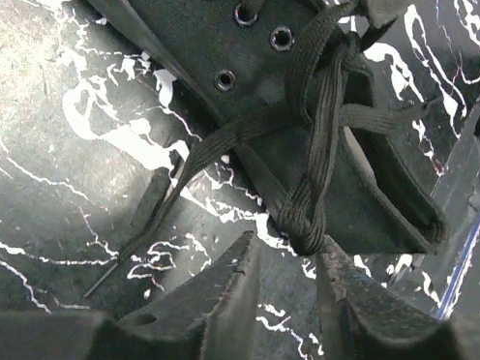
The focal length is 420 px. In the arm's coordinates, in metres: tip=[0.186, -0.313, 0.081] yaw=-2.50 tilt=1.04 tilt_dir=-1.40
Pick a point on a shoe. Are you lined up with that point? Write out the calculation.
Shoe: at (219, 11)
Where the gripper would land if lowered straight down: (204, 226)
Gap right in the picture ≈ -0.017 m (as if seen from straight overhead; perspective puts the point's pixel right of the landing spot)
Gap up in the picture ≈ 0.083 m
Picture right, in the arm's axes = (cos(yaw), sin(yaw)) = (cos(-2.50), sin(-2.50)) = (-0.801, -0.598)
Picture up, in the arm's axes = (-sin(yaw), cos(yaw)) = (0.598, -0.801)
Move = gap right × picture right + gap up × picture up = -0.017 × (-0.801, -0.598) + 0.083 × (0.598, -0.801) = (0.063, -0.056) m
Goal = tip + move = (0.186, -0.313) + (0.063, -0.056) = (0.249, -0.369) m
Distance to move = √(0.063² + (-0.056)²) = 0.084 m
Lined up (within 0.02 m)? 0.084 ≥ 0.02, so no
